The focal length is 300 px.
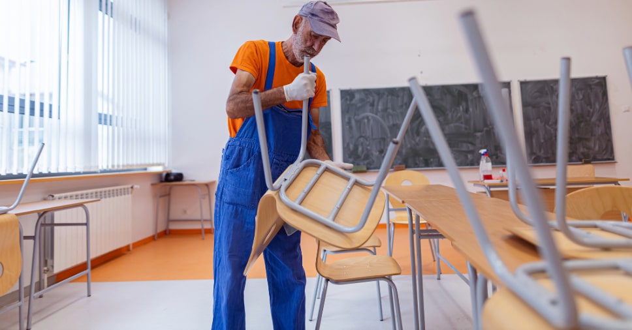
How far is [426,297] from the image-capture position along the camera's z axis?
6.56ft

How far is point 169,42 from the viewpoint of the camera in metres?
4.20

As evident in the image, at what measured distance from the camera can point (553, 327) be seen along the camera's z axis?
0.31 meters

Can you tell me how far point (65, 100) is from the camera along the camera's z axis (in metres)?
2.50

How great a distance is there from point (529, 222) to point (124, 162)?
358cm

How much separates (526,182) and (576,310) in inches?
5.1

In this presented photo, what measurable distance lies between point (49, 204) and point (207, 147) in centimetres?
230

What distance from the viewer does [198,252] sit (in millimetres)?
3227

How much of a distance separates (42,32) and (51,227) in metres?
1.46

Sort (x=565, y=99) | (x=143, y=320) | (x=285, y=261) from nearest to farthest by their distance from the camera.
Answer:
(x=565, y=99) < (x=285, y=261) < (x=143, y=320)

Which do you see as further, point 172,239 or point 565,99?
point 172,239

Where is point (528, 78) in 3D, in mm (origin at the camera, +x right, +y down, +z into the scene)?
(2819, -1148, 4016)

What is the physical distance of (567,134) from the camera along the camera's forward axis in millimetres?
484

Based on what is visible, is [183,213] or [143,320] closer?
[143,320]

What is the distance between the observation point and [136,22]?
3.48 metres

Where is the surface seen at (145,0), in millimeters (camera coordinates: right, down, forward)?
(-2084, -2012, 3709)

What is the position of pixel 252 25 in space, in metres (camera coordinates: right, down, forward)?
(-0.88, -1.93, 4.18)

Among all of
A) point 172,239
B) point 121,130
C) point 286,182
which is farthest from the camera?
point 172,239

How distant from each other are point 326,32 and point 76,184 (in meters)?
2.79

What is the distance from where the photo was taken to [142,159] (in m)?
3.54

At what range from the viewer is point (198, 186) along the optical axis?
13.3ft

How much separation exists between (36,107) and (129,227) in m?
1.48
